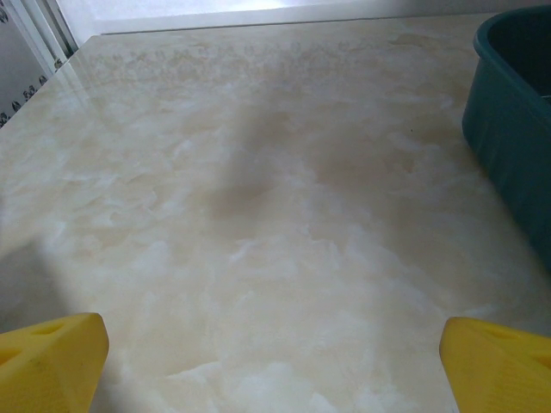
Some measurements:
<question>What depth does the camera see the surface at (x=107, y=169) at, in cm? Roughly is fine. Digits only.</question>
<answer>24</answer>
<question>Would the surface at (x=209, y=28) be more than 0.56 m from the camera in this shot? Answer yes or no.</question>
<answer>No.</answer>
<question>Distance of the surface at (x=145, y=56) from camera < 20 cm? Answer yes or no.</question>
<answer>No.</answer>
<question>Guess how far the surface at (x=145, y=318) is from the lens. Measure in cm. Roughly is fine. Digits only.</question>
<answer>16</answer>
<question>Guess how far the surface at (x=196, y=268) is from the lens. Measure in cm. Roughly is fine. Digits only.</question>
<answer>18</answer>
